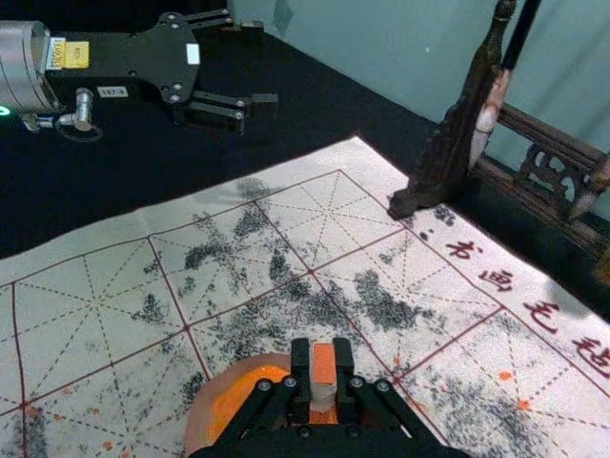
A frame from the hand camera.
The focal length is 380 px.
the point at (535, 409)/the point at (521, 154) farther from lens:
point at (521, 154)
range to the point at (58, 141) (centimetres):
40.8
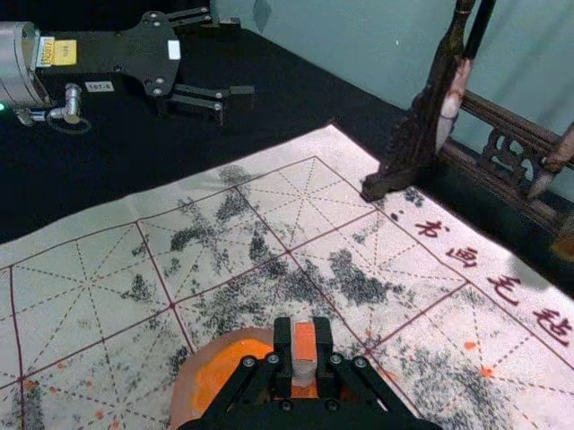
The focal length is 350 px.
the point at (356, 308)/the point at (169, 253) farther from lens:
point at (169, 253)
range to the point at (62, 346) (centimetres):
23.2
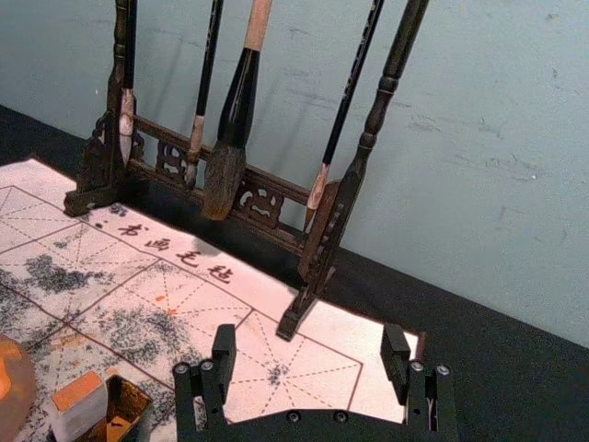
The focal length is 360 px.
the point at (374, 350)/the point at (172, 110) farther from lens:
point at (172, 110)
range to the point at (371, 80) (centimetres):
37.2
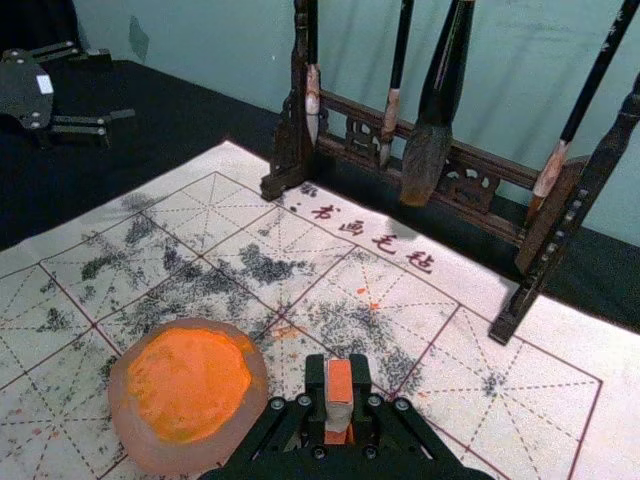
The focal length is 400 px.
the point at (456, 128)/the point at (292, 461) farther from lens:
point at (456, 128)
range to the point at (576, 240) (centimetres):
35.9
